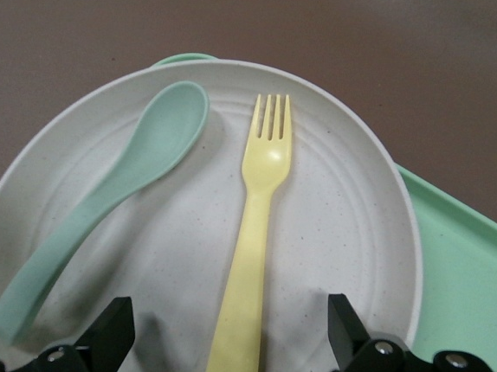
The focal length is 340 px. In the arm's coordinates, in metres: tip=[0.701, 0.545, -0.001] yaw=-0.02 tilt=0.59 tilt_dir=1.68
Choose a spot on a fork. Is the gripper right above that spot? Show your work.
Fork: pixel (232, 367)
Going straight down, the gripper lands at: (232, 310)
Gap right in the picture ≈ 0.002 m
Gap up in the picture ≈ -0.024 m
Picture right, in the arm's axes = (cos(yaw), sin(yaw)) = (cos(-0.02), sin(-0.02)) = (1.000, -0.020)
Picture up, in the arm's axes = (-sin(yaw), cos(yaw)) = (0.020, 1.000)
Move = gap right × picture right + gap up × picture up = 0.002 × (1.000, -0.020) + (-0.024) × (0.020, 1.000) = (0.002, -0.024) m
New position = tip + move = (0.701, 0.545) + (0.002, -0.024) = (0.703, 0.521) m
Length of the move = √(0.002² + (-0.024)²) = 0.024 m
Lined up (within 0.02 m)? 0.024 ≥ 0.02, so no
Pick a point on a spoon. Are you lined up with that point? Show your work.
Spoon: pixel (172, 120)
Going straight down, the gripper lands at: (232, 310)
Gap right in the picture ≈ -0.027 m
Gap up in the picture ≈ 0.088 m
Picture right, in the arm's axes = (cos(yaw), sin(yaw)) = (cos(-0.02), sin(-0.02)) = (1.000, -0.020)
Picture up, in the arm's axes = (-sin(yaw), cos(yaw)) = (0.020, 1.000)
Move = gap right × picture right + gap up × picture up = -0.027 × (1.000, -0.020) + 0.088 × (0.020, 1.000) = (-0.025, 0.089) m
New position = tip + move = (0.701, 0.545) + (-0.025, 0.089) = (0.676, 0.634) m
Length of the move = √((-0.025)² + 0.089²) = 0.092 m
Lined up (within 0.02 m)? 0.092 ≥ 0.02, so no
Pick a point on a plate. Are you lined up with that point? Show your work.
Plate: pixel (344, 234)
Going straight down, the gripper lands at: (232, 310)
Gap right in the picture ≈ 0.055 m
Gap up in the picture ≈ 0.031 m
Picture right, in the arm's axes = (cos(yaw), sin(yaw)) = (cos(-0.02), sin(-0.02)) = (1.000, -0.020)
Picture up, in the arm's axes = (-sin(yaw), cos(yaw)) = (0.020, 1.000)
Move = gap right × picture right + gap up × picture up = 0.055 × (1.000, -0.020) + 0.031 × (0.020, 1.000) = (0.056, 0.030) m
New position = tip + move = (0.701, 0.545) + (0.056, 0.030) = (0.757, 0.575) m
Length of the move = √(0.056² + 0.030²) = 0.064 m
Lined up (within 0.02 m)? 0.064 ≥ 0.02, so no
